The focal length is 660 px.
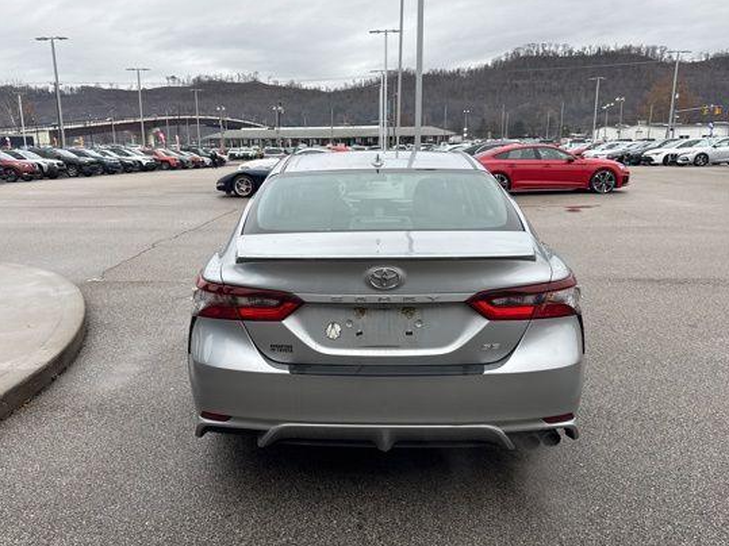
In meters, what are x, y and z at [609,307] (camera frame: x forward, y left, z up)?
(6.79, -2.50, -0.36)

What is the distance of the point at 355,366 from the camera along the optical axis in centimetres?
283

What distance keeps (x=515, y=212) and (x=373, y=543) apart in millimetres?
1922

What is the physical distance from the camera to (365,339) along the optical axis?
284 cm

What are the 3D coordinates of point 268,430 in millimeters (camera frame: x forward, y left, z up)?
(2915, 431, -707)

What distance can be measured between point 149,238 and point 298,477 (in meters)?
9.37

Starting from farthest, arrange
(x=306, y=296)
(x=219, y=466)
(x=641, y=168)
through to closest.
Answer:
(x=641, y=168), (x=219, y=466), (x=306, y=296)

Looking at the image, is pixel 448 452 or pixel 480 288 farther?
pixel 448 452

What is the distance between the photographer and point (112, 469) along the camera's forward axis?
3.43 meters

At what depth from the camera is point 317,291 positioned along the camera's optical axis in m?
2.82

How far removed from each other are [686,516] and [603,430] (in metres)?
0.90

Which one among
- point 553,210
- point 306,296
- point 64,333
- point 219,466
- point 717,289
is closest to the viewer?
point 306,296

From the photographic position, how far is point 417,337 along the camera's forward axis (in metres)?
2.84

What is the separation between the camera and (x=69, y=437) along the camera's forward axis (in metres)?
3.81

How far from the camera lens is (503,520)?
3.00 meters

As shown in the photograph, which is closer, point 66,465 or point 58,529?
point 58,529

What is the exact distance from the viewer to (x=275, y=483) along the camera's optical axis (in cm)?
330

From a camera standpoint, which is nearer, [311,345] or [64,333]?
[311,345]

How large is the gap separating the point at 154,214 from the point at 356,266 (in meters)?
14.4

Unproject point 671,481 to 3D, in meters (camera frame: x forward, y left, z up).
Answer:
(3.34, -1.55, -1.06)

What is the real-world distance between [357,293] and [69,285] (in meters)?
5.36

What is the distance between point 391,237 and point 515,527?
1.44 m
